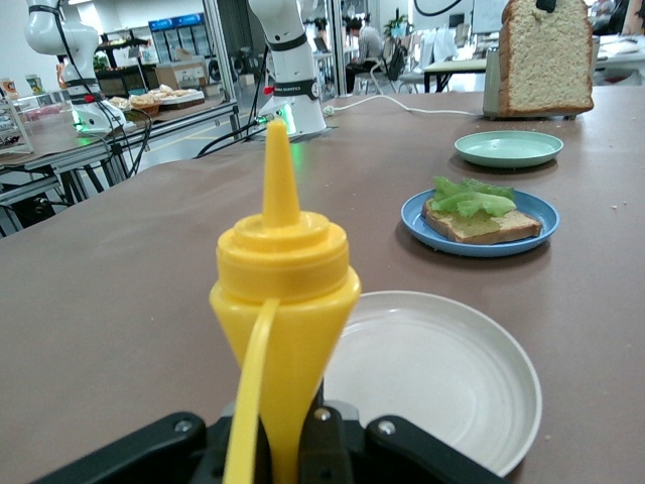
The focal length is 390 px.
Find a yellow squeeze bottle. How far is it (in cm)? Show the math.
Location: (283, 257)
Endpoints: (216, 282), (343, 324)
Span in pixels = √((343 - 216)² + (324 - 282)²) = 134 px
True span ≈ 3.7 cm
Depth = focal length · true span / span in pixels = 390 · 3.7 / 134 = 10.8 cm
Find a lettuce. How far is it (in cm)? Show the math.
Location: (462, 199)
Endpoints: (434, 196), (512, 199)
Span in pixels = √((512 - 434)² + (199 - 196)²) = 78 px
True span ≈ 10.3 cm
Depth = focal length · true span / span in pixels = 390 · 10.3 / 78 = 51.5 cm
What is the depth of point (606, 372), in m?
0.31
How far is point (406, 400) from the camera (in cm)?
29.7
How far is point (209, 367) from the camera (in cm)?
35.4
